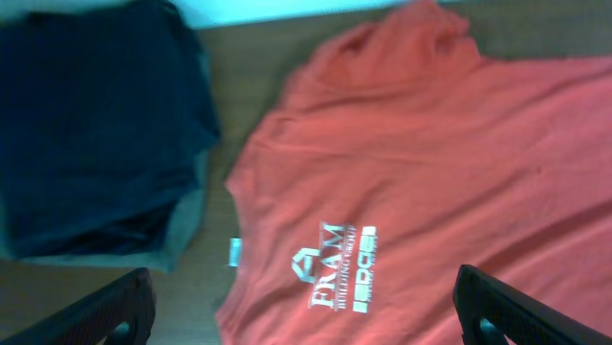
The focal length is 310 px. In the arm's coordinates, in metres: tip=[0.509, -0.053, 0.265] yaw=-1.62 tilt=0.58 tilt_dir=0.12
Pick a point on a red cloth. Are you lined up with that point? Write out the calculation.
Red cloth: pixel (424, 166)
Going straight down, the gripper lands at: (331, 229)
Error right in the picture ≈ 0.106 m
Error up in the picture ≈ 0.072 m
Picture right, in the arm's axes = (cos(yaw), sin(yaw)) = (cos(-1.62), sin(-1.62)) = (-0.049, -0.999)
Picture up, in the arm's axes = (-sin(yaw), cos(yaw)) = (0.999, -0.049)
Move = error right × picture right + error up × picture up = 0.106 × (-0.049, -0.999) + 0.072 × (0.999, -0.049) = (0.067, -0.109) m
Goal = tip + move = (0.509, -0.053) + (0.067, -0.109) = (0.576, -0.162) m
Length of the move = √(0.067² + (-0.109)²) = 0.128 m
Lined up (within 0.02 m)? 0.128 ≥ 0.02, so no
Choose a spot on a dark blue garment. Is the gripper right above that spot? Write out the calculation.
Dark blue garment: pixel (109, 124)
Going straight down, the gripper lands at: (331, 229)
Error right in the picture ≈ -0.253 m
Error up in the picture ≈ 0.118 m
Picture right, in the arm's axes = (cos(yaw), sin(yaw)) = (cos(-1.62), sin(-1.62)) = (-0.049, -0.999)
Picture up, in the arm's axes = (-sin(yaw), cos(yaw)) = (0.999, -0.049)
Move = error right × picture right + error up × picture up = -0.253 × (-0.049, -0.999) + 0.118 × (0.999, -0.049) = (0.130, 0.247) m
Goal = tip + move = (0.509, -0.053) + (0.130, 0.247) = (0.639, 0.194) m
Length of the move = √(0.130² + 0.247²) = 0.279 m
Lined up (within 0.02 m)? 0.279 ≥ 0.02, so no
